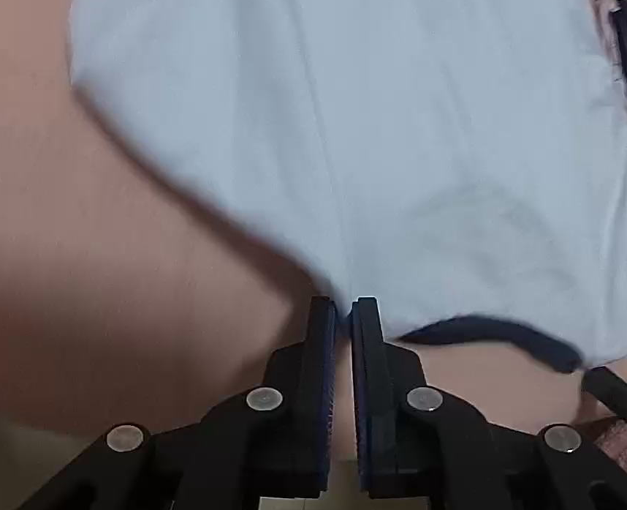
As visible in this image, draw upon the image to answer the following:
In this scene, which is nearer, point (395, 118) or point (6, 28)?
point (6, 28)

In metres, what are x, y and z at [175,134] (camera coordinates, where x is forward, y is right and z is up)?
(0.113, -0.037, 0.031)

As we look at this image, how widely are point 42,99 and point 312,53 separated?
93mm

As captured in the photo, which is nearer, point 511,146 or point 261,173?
point 261,173

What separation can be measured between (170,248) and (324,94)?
0.08 meters

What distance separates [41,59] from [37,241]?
5.1 cm

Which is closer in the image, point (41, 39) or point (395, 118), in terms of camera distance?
point (41, 39)

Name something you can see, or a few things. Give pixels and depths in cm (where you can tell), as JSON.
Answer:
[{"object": "white shirt", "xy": [347, 42], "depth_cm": 16.2}, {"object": "dark navy band", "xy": [492, 334]}]

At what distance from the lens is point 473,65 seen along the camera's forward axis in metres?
0.21

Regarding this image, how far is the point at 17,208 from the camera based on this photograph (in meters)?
0.10

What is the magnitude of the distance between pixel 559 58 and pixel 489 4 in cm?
8.8

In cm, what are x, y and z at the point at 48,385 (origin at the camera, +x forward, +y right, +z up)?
(9.8, -6.7, -3.5)

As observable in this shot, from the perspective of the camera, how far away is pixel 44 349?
98mm

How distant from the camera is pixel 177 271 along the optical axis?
0.396 ft

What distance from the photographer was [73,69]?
0.336 ft

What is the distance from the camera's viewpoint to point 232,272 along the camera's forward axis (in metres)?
0.13

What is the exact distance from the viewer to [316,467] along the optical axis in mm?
70

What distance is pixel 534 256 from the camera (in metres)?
0.21
